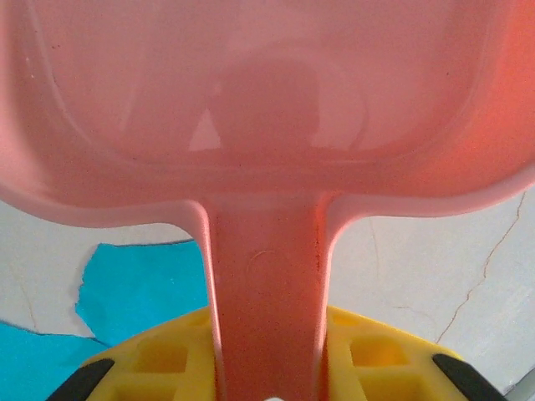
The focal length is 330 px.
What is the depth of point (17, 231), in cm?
12.2
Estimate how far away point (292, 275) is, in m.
0.065
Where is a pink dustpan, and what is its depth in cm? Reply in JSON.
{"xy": [255, 125], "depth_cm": 9.8}
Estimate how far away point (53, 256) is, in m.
0.128
